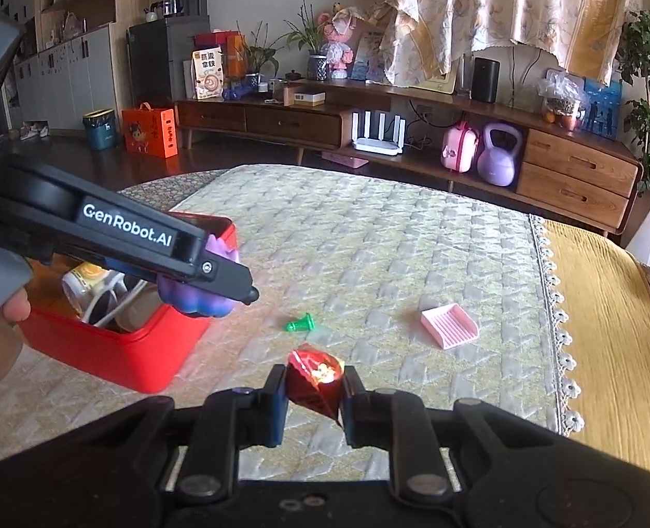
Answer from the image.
<question>What is the depth value of the red tin box @ (126, 349)?</question>
<answer>24.0 cm</answer>
<question>Is pixel (567, 25) farther from the camera than pixel (291, 108)?</question>
<answer>no</answer>
<question>Can you tell how far pixel (479, 287) is from the camera?</question>
<answer>39.8 cm</answer>
<question>I want the one farther from the camera, pixel (15, 388) or pixel (213, 156).</question>
<answer>pixel (213, 156)</answer>
<question>distance camera pixel (373, 197)</question>
<answer>57.7 cm</answer>
<question>how far away is pixel (425, 303) from the camera in this shot</question>
<answer>37.4 cm</answer>
